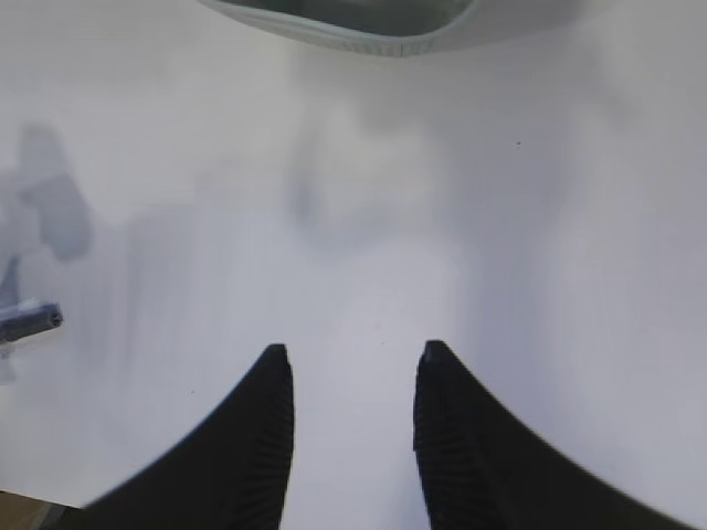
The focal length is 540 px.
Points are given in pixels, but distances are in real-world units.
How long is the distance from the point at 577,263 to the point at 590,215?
1.10 inches

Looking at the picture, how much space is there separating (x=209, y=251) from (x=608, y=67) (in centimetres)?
25.1

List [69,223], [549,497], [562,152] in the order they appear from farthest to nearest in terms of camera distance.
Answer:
[69,223], [562,152], [549,497]

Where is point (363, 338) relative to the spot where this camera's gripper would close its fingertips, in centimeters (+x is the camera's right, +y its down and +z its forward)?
(0.6, 3.1, 20.8)

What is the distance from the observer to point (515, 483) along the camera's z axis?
69mm

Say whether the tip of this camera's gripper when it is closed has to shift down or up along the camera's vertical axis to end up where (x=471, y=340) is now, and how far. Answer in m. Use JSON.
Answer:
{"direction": "down", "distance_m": 0.031}

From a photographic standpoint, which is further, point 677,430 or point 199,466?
point 677,430

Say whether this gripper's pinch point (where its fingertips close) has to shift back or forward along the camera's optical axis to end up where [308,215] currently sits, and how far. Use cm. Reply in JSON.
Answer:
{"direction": "forward", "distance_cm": 20.3}

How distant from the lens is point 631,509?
0.06m

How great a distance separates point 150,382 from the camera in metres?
0.35

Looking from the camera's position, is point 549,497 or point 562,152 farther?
point 562,152

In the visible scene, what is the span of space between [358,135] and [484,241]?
96mm

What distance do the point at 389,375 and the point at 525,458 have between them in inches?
10.23

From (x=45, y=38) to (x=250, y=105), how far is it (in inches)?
5.17

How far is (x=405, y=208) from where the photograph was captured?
1.043 feet

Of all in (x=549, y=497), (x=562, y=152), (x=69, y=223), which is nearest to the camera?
(x=549, y=497)

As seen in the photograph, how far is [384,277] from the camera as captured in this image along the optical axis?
324mm

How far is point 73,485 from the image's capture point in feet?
1.18

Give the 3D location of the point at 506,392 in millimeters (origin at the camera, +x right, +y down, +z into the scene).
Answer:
(89, 88, 323)

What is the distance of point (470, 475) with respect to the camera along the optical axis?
0.07 meters

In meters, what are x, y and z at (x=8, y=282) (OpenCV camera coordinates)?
(-0.222, 0.024, 0.349)

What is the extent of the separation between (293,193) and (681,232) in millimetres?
221

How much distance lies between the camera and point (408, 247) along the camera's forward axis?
320 millimetres

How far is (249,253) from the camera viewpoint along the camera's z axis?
330 mm

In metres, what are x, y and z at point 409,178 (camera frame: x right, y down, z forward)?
(0.031, -0.039, 0.316)

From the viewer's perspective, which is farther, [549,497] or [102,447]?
[102,447]

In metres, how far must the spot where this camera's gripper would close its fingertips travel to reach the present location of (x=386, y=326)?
0.21
